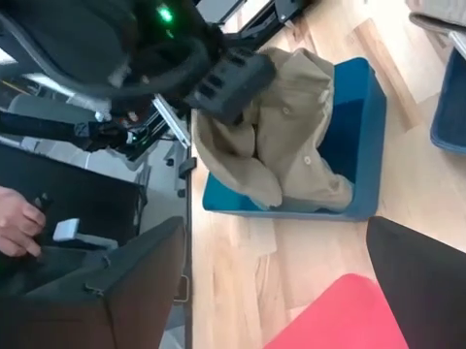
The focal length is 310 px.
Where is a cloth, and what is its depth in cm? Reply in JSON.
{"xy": [258, 154], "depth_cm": 34.8}
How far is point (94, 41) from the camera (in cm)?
14.9
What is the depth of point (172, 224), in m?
0.094
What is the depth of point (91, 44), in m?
0.150
